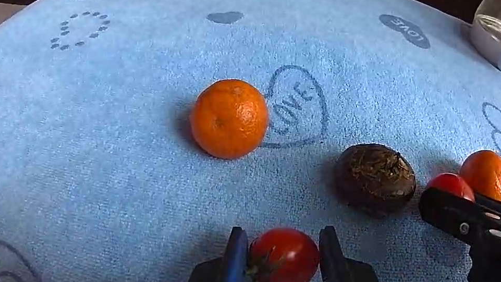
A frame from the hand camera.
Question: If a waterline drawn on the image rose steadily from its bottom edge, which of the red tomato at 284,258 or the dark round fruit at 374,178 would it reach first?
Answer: the red tomato

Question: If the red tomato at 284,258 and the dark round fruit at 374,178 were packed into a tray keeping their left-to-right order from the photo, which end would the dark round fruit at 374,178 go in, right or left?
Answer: right

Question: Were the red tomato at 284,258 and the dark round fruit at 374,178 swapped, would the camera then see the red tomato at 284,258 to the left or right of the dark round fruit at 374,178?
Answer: right

